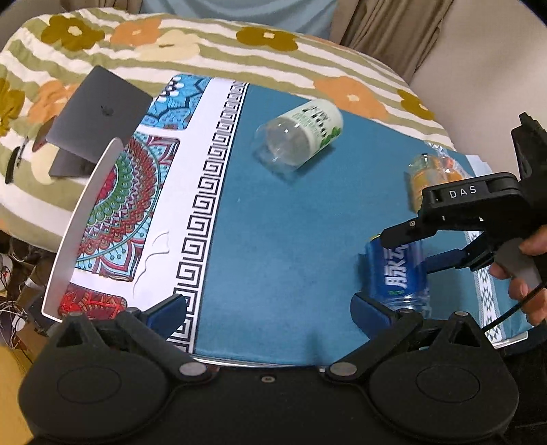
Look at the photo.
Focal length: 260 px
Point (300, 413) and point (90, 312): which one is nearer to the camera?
point (300, 413)

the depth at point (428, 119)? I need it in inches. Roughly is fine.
32 inches

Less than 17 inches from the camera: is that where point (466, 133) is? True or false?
false

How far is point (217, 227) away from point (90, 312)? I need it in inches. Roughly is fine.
6 inches

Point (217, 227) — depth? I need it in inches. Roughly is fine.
10 inches

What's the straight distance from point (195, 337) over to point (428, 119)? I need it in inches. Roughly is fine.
43 inches

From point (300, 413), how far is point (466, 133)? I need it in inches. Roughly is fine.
50 inches

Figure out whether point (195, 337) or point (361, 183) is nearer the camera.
point (195, 337)

